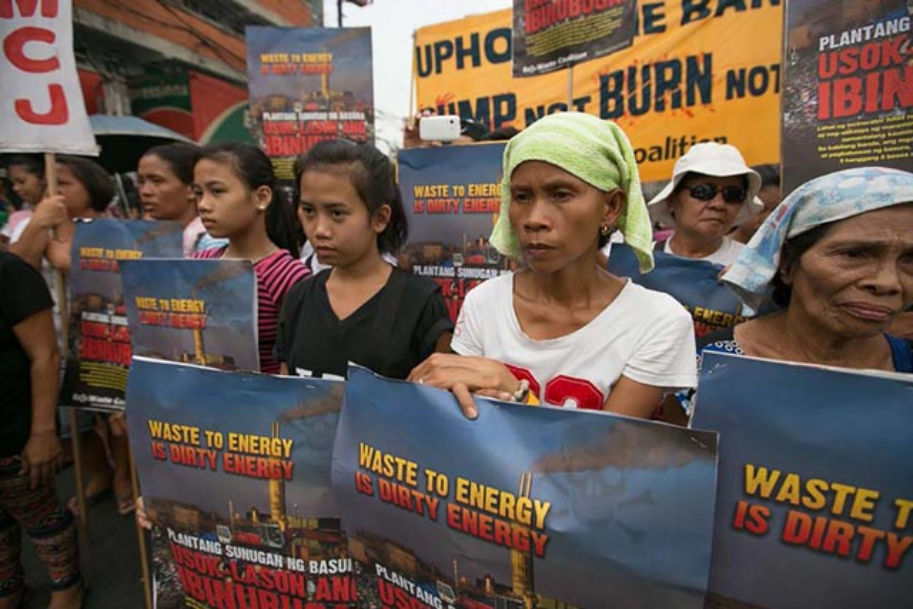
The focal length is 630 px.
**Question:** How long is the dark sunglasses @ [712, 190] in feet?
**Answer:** 0.5 ft

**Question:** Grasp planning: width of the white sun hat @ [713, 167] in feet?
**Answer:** 0.8 ft

